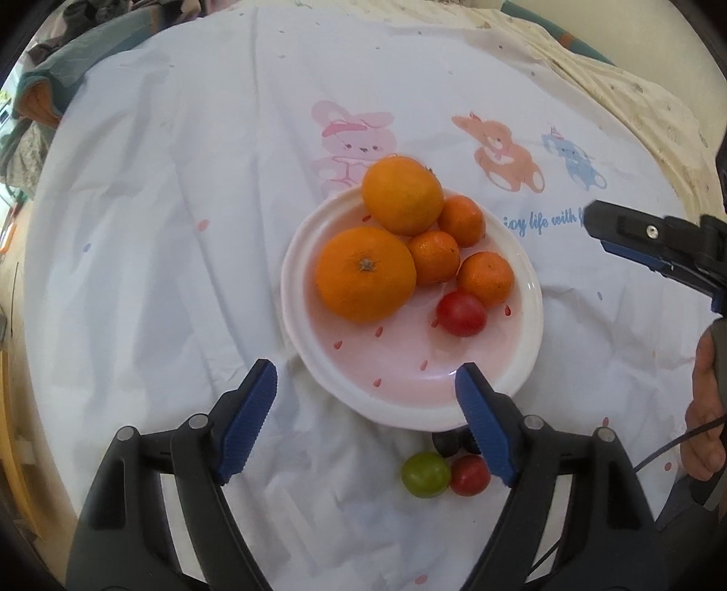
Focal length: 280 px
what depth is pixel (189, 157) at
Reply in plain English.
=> Pixel (189, 157) has a depth from the camera of 21.1 centimetres.
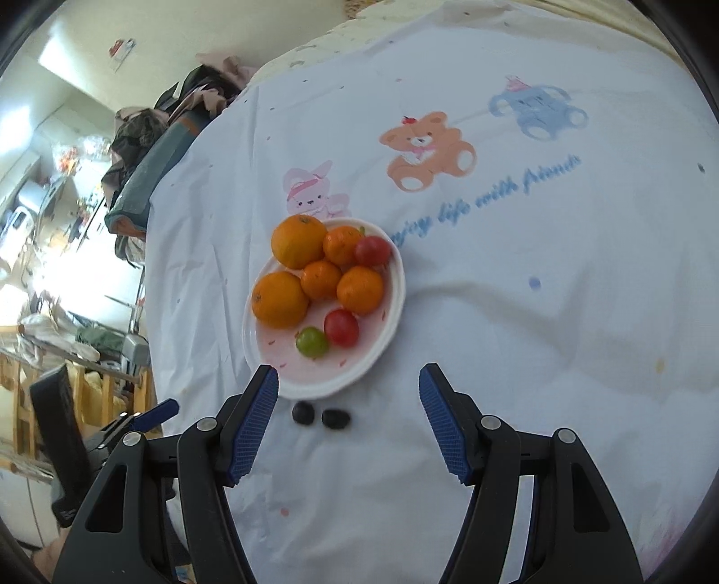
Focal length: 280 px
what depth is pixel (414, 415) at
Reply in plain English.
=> Pixel (414, 415) has a depth from the camera of 19.7 centimetres.
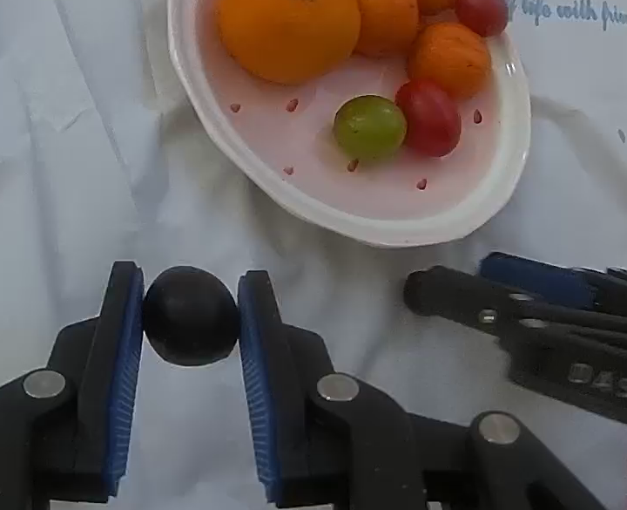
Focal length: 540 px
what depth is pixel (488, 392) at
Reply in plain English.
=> Pixel (488, 392) has a depth from the camera of 25.1 centimetres.
